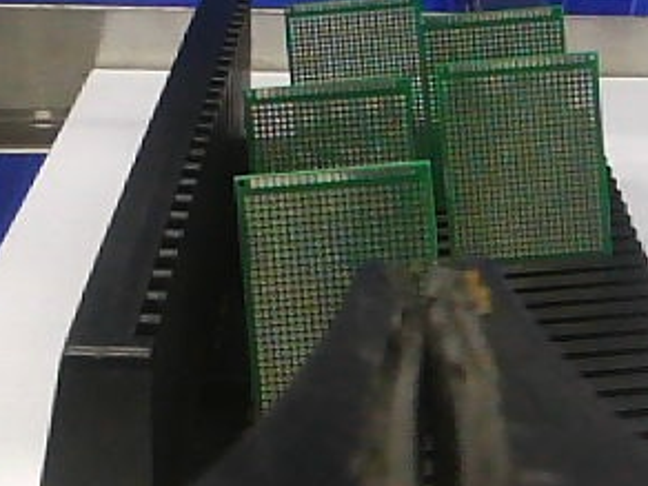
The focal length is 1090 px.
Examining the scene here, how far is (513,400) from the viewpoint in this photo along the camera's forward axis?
0.280 feet

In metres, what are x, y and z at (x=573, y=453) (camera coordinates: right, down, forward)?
(0.017, 0.015, 0.078)

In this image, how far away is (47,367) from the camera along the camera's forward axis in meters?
0.394

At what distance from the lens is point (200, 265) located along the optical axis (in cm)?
31.3

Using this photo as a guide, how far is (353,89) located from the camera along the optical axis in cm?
37.3

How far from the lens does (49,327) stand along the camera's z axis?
412mm

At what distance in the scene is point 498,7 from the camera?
565 millimetres

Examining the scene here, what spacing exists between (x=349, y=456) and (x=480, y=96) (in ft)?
1.025

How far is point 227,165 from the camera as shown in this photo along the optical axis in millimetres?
361

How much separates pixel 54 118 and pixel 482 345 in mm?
529

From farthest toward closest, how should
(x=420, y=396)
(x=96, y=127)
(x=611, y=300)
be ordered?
(x=96, y=127), (x=611, y=300), (x=420, y=396)

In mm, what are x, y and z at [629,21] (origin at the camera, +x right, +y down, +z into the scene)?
(163, -118, 566)

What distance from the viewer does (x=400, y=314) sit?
101 mm

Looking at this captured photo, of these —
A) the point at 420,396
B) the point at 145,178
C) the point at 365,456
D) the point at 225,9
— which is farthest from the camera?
the point at 225,9

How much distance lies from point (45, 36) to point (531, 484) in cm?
53.0

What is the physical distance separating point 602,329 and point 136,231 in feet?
0.506

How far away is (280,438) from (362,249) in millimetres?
242

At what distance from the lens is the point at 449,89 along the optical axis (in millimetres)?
377

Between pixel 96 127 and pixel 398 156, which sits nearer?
pixel 398 156

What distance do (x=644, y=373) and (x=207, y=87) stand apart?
16.8 cm

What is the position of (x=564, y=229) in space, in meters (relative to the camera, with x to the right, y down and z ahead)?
(0.085, -0.004, 0.382)

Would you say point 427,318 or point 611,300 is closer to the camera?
point 427,318

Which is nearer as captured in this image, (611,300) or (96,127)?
(611,300)
